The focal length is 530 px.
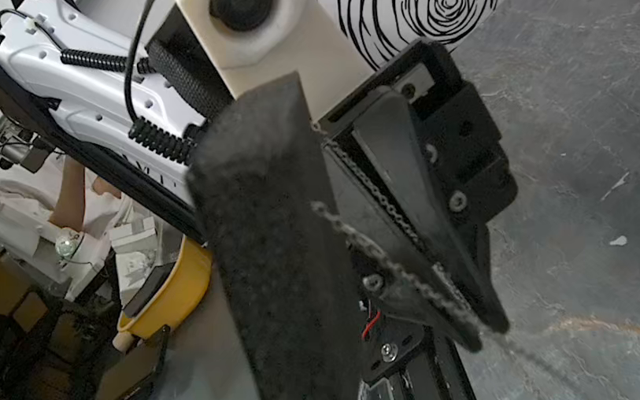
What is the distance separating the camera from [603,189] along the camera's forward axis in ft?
1.265

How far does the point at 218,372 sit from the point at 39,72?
40.8 centimetres

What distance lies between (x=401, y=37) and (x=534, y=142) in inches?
12.33

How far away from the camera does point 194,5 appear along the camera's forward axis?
5.69 inches

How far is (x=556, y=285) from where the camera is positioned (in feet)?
1.221

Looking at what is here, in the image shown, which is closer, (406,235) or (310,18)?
(406,235)

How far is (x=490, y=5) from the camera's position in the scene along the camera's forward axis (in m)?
0.709

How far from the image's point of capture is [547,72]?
501 mm

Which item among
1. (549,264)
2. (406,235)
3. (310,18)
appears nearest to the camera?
(406,235)

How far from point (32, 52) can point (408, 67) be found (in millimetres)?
282

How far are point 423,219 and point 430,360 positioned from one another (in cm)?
30.2

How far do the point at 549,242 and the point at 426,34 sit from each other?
0.407m

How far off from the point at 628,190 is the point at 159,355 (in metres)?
0.606

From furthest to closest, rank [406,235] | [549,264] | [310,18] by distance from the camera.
[549,264] > [310,18] > [406,235]

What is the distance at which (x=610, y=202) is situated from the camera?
37.5 cm

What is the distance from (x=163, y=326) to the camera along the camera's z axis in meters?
0.775

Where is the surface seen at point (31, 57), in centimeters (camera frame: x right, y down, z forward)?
(-19.6, -9.1, 35.8)

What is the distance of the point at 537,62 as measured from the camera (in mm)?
524

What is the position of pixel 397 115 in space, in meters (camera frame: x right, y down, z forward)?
(0.026, -0.026, 0.172)

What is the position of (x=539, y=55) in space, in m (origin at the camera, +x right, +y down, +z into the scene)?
(0.220, -0.135, 0.525)

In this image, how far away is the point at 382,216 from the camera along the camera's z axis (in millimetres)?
151
